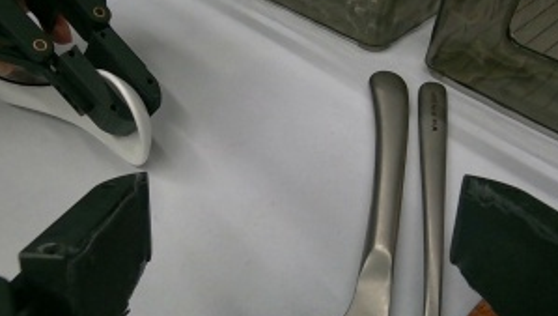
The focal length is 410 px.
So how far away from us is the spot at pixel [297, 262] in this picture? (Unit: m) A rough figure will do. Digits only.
0.15
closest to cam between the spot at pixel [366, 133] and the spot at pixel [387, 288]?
spot at pixel [387, 288]
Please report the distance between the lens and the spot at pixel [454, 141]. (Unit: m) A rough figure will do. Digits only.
0.18
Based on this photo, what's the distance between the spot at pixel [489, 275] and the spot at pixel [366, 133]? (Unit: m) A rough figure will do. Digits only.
0.11
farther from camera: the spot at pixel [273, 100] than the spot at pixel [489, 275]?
Yes.
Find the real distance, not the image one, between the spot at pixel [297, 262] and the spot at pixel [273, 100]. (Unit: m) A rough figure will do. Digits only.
0.09
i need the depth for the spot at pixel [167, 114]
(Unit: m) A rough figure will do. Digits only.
0.21
